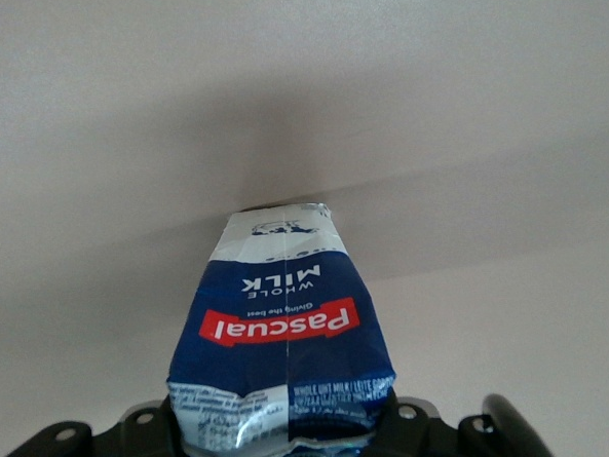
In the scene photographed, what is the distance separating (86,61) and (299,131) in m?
0.144

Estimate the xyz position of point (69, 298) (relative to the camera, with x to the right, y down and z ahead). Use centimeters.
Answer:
(-19.6, 5.8, 33.3)

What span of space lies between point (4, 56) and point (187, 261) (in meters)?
0.179

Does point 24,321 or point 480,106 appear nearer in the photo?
point 480,106

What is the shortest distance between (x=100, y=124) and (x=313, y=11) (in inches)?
6.34

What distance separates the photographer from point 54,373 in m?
0.369

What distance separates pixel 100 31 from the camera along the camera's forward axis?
0.816 ft

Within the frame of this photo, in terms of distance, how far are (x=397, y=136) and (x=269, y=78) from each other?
0.094m

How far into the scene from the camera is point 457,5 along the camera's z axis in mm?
237

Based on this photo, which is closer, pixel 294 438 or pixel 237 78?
pixel 294 438

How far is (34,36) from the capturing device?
0.824 feet

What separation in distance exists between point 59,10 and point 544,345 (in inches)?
17.44

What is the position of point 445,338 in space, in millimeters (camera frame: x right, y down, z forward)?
(122, 96, 341)

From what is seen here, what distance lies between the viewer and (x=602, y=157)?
27.2 centimetres

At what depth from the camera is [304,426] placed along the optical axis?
11.1 cm

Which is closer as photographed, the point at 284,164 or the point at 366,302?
the point at 366,302

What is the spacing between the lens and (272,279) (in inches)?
6.48

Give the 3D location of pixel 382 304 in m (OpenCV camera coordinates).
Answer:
(0.065, 0.063, 0.328)

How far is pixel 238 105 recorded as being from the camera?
26.5cm

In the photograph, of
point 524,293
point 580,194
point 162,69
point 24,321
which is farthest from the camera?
point 24,321

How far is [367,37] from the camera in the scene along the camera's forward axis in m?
0.246

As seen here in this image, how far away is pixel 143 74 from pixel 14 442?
0.401 meters

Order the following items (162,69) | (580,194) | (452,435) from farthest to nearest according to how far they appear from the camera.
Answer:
(580,194), (162,69), (452,435)
